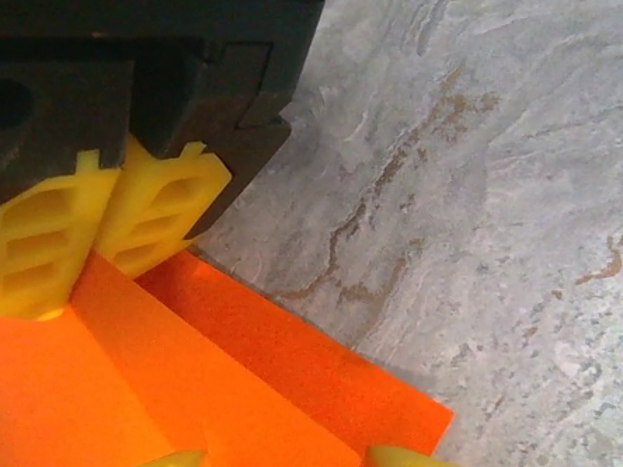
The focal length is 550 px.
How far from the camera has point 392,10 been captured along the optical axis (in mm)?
150

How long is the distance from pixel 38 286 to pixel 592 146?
11.7 cm

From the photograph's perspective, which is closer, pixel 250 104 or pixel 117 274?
pixel 250 104

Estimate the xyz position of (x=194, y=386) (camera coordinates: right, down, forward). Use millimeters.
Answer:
(-20, 26, 91)

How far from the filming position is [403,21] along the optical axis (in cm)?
14.8

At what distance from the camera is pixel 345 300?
127 mm

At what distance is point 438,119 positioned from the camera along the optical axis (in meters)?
0.136

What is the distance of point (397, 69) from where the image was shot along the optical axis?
0.144m

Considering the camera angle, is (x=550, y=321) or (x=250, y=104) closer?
(x=250, y=104)

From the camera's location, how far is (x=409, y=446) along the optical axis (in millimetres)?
112

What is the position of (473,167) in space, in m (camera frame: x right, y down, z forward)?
(0.037, -0.015, 0.130)

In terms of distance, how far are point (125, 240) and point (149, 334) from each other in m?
0.018

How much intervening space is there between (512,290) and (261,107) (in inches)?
2.74

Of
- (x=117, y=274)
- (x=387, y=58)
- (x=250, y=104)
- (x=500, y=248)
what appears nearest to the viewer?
(x=250, y=104)

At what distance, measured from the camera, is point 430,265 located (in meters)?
0.125

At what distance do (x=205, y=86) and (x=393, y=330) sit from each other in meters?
0.073

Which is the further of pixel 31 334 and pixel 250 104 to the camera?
pixel 31 334

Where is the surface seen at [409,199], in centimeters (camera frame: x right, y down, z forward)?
(2.3, -0.8, 13.2)

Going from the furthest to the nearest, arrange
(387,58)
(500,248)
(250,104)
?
(387,58), (500,248), (250,104)

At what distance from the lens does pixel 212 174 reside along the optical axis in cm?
9.3

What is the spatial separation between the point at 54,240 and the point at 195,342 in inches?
1.11

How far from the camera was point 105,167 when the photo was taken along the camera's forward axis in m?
0.074

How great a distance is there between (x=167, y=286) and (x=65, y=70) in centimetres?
8.5
